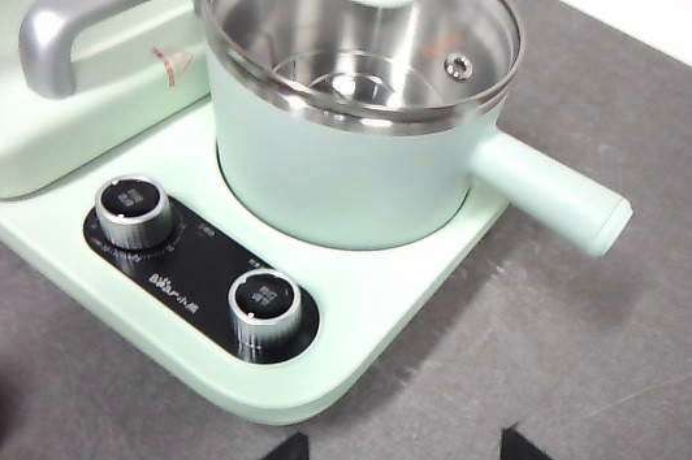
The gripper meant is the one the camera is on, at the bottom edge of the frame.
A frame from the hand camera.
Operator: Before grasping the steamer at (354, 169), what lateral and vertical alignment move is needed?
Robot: Left 0.023 m, then up 0.034 m.
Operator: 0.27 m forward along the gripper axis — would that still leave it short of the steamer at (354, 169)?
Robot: No.
